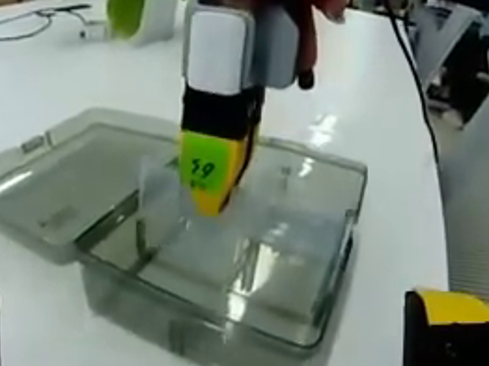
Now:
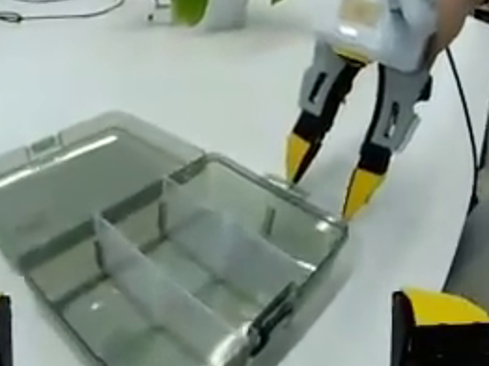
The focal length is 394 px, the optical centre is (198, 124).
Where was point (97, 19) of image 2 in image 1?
[28, 41]
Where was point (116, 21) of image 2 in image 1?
[48, 41]
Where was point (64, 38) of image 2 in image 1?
[1, 58]
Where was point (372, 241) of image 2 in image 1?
[371, 191]
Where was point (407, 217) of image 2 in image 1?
[390, 169]
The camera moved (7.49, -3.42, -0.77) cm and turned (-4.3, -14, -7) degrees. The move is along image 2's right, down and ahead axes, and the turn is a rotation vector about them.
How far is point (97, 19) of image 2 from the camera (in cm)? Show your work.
Match in image 1: (28, 41)
Lens distortion: too large to triangulate
Estimated depth ≈ 73.9 cm
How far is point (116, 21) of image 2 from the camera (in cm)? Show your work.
Match in image 1: (48, 41)
Lens distortion: too large to triangulate
Estimated depth ≈ 73.8 cm
